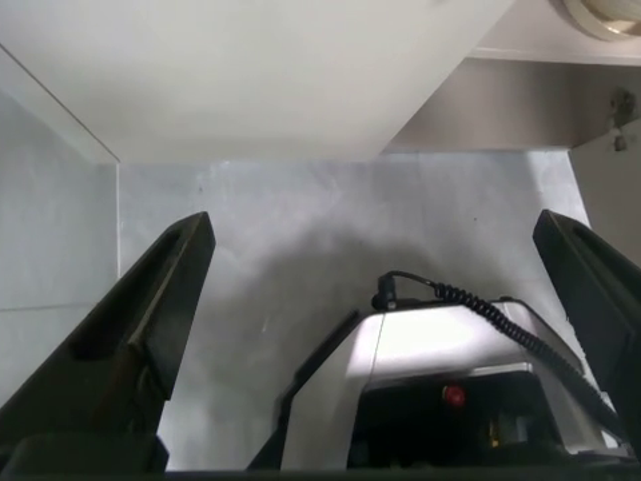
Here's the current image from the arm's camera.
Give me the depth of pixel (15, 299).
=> Depth: 17.8 inches.
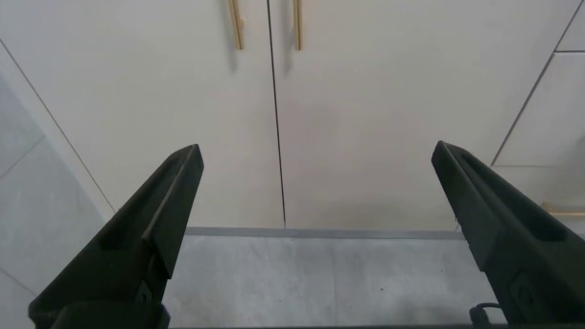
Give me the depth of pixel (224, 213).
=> Depth: 28.7 inches.
